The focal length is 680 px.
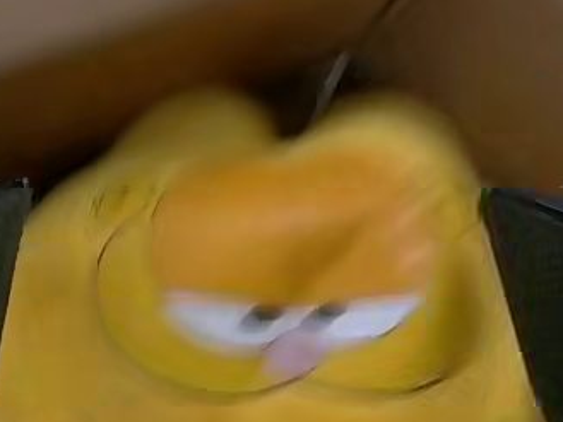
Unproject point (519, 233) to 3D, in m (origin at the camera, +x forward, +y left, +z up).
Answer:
(0.095, -0.032, -0.003)

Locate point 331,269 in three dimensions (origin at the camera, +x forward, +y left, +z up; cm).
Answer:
(11.3, -0.8, -0.9)

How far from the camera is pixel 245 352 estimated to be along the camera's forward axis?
0.114 m

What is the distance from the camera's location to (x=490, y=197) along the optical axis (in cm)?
10.3

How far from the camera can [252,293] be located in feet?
0.370

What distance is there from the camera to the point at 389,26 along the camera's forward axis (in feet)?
0.584

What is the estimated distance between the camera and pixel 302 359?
0.115 metres

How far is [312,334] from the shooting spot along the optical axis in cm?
11.4

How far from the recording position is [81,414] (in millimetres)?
115

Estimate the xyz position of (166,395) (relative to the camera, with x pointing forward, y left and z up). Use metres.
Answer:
(0.115, 0.020, -0.031)

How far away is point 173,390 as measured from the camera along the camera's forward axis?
11.5 centimetres

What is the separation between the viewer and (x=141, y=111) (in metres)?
0.157
